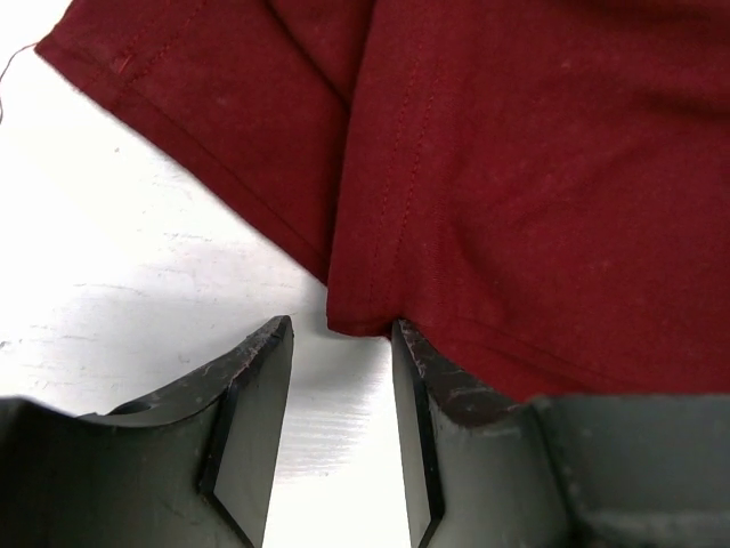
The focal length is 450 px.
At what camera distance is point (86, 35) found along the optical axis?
122 mm

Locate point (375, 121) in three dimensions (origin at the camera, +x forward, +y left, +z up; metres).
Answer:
(0.133, -0.006, 0.047)

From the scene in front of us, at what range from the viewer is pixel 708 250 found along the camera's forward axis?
0.166 meters

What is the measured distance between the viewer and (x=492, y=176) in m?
0.150

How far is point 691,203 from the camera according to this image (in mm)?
161

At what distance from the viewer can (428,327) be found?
0.508 feet

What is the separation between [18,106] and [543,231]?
16.8 centimetres

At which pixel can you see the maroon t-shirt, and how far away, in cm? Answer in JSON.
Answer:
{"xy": [513, 171], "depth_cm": 15.1}

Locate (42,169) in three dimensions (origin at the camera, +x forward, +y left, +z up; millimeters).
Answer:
(131, 93, 32)

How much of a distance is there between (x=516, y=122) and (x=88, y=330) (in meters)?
0.157

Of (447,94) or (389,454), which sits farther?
(389,454)

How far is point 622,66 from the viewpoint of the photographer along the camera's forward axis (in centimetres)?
14.2

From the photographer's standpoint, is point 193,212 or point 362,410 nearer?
point 193,212

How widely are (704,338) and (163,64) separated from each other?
0.214 m

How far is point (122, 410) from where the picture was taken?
76mm

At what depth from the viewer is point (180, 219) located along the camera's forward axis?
141mm

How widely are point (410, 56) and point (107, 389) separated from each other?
146mm
